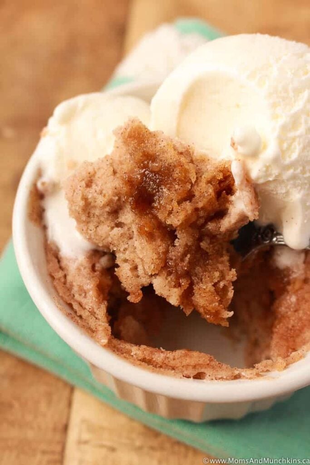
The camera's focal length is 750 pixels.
### What depth does the camera see the vanilla ice cream scoop at (74, 148) at? Round it.
About 19 centimetres

### What is the distance between the camera and pixel (128, 172)? Round it.
About 17 centimetres

### i need the depth for pixel (24, 200)
Round it.
About 19 centimetres

### From the vanilla ice cream scoop at (74, 148), how far is pixel (234, 101)? Round it.
About 4 centimetres

